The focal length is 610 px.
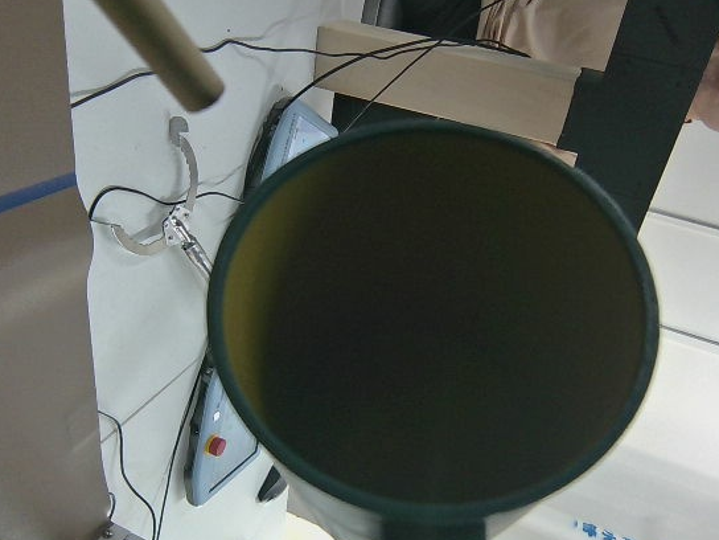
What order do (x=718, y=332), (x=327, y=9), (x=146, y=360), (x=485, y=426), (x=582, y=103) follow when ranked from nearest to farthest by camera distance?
(x=485, y=426)
(x=146, y=360)
(x=582, y=103)
(x=327, y=9)
(x=718, y=332)

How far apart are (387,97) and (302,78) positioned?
0.135 m

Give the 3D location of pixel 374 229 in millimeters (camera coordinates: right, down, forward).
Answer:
(3, -9, 138)

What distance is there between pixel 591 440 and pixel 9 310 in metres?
0.422

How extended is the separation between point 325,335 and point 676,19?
2.653ft

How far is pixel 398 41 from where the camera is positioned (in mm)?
944

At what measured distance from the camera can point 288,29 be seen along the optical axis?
878mm

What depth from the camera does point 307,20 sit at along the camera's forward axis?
3.016 ft

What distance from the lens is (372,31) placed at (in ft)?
3.155

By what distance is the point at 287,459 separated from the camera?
88mm

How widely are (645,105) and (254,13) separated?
528 millimetres

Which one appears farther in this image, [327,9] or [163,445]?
[327,9]

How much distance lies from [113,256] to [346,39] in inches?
19.88

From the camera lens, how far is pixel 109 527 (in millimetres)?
611

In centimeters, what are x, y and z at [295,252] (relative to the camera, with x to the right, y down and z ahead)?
(-1.3, -0.4, 12.9)

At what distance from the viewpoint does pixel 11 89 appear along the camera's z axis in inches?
14.76

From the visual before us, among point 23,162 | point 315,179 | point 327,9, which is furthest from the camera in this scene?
point 327,9

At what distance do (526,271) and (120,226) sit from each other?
58.8 centimetres

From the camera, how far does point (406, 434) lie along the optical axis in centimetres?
17.2

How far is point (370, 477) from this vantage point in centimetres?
16.8

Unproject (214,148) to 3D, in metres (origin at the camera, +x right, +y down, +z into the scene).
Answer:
(-0.183, -0.153, 0.788)

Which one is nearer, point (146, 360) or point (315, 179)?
point (315, 179)

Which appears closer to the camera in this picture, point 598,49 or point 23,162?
point 23,162
